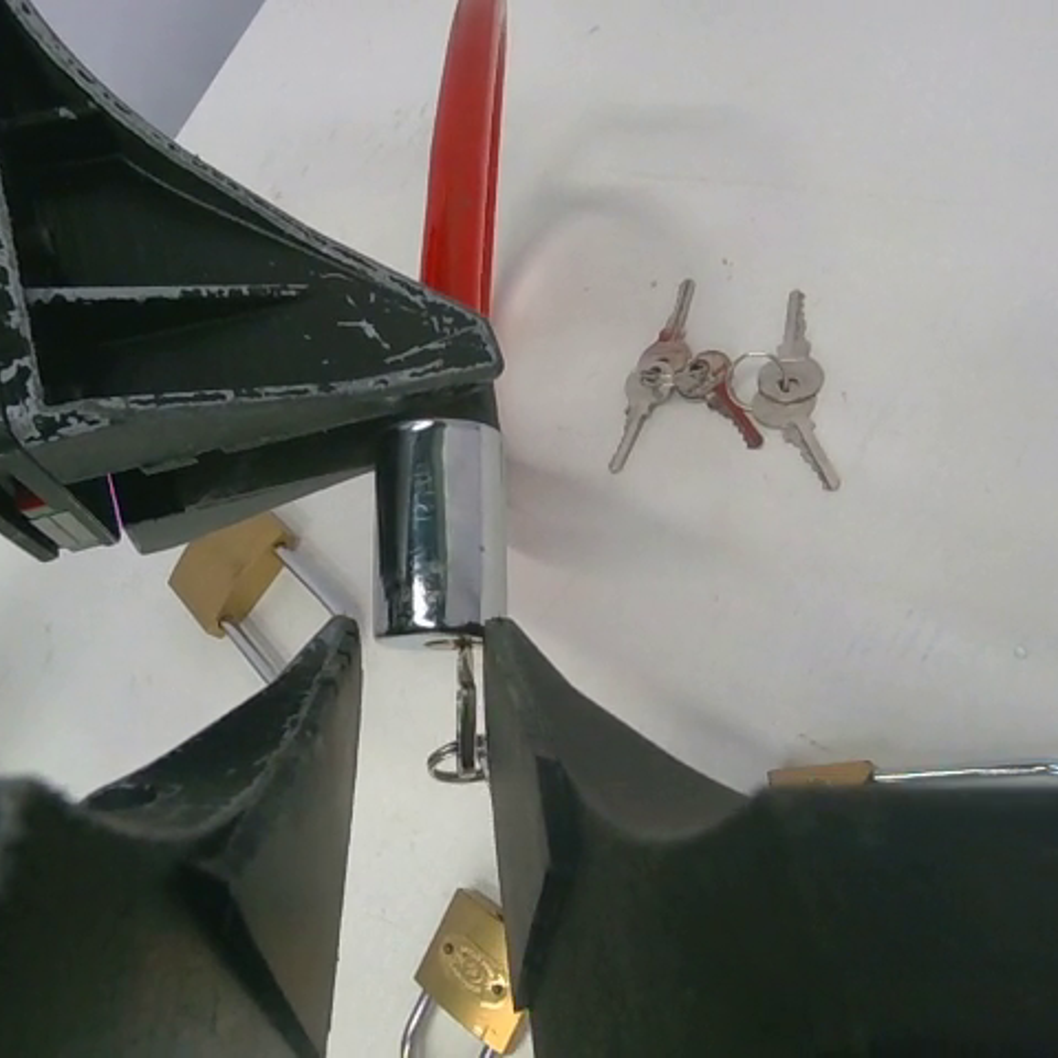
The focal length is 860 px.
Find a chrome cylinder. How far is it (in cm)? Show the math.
Position in the image: (439, 574)
Edge pixels: (439, 419), (439, 646)
Size in the image = 646 - 419 = 227 px
Actual size ≈ 4.1 cm
Depth = focal length × actual size / size in the image = 860 × 4.1 / 227 = 15.5 cm
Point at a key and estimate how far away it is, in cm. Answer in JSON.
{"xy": [792, 419], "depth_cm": 27.5}
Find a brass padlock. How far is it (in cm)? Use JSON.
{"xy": [463, 970], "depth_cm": 25.3}
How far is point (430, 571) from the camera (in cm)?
15.3
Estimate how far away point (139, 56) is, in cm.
67.6
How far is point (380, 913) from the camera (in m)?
0.29
